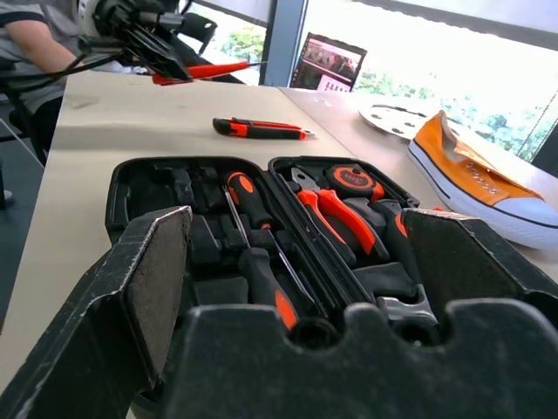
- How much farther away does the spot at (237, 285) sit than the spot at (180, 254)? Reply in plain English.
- It's 13.3 centimetres deeper.
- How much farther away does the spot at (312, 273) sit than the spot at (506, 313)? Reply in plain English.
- It's 19.9 centimetres deeper.
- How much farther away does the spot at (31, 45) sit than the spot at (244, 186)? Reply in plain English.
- It's 53.4 centimetres deeper.
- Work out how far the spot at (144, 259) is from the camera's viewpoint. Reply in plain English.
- That's 6.6 centimetres.
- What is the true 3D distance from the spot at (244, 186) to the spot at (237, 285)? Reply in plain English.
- That's roughly 12.3 centimetres.
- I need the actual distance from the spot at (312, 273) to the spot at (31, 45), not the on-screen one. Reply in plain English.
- That's roughly 98.9 centimetres.
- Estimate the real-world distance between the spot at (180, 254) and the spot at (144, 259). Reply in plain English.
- Estimated: 2.7 centimetres.
